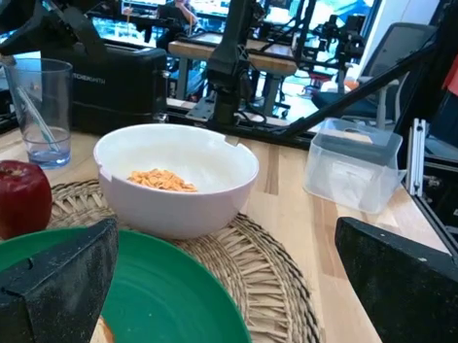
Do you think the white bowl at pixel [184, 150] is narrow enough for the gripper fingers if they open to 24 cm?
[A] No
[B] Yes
[B]

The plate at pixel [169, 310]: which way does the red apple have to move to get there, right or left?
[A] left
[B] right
[B]

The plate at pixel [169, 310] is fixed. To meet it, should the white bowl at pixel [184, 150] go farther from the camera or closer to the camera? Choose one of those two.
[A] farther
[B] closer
[B]

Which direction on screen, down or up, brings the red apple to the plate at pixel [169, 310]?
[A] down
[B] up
[A]

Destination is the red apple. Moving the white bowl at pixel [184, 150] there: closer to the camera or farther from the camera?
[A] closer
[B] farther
[A]

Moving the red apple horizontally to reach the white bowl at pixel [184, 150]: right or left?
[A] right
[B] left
[A]

